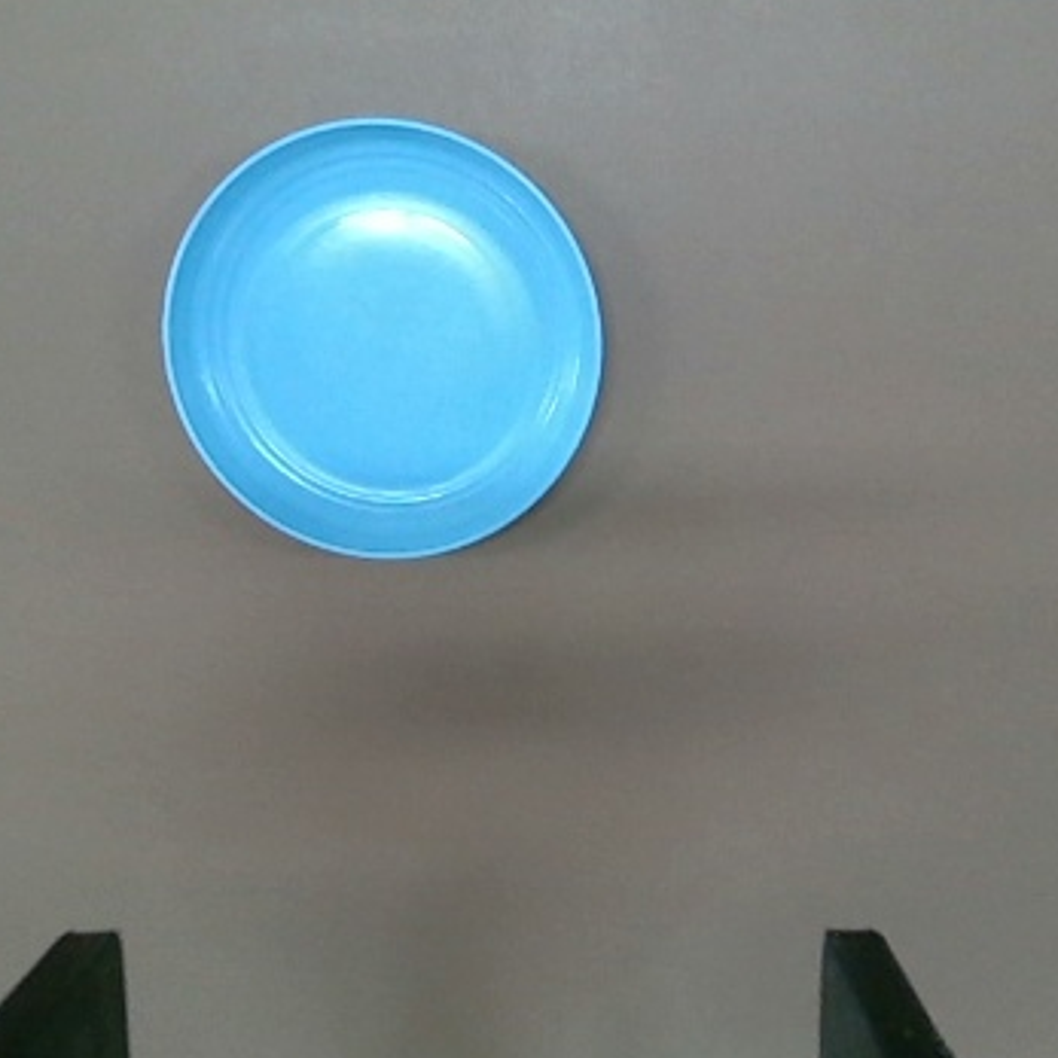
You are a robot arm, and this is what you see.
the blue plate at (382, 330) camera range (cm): 54.4
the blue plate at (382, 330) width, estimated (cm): 19.5
